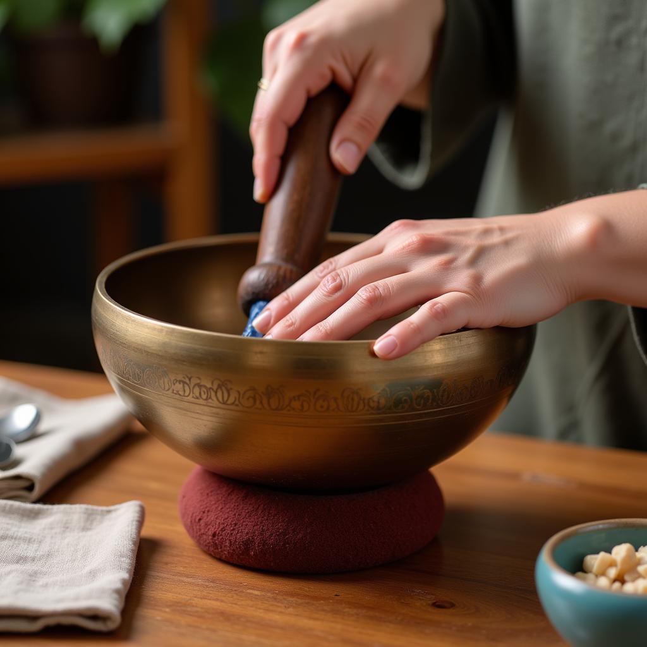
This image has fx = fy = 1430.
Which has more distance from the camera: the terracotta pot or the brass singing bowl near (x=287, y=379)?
terracotta pot
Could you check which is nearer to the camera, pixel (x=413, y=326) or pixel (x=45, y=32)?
pixel (x=413, y=326)
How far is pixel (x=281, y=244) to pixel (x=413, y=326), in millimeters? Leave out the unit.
153
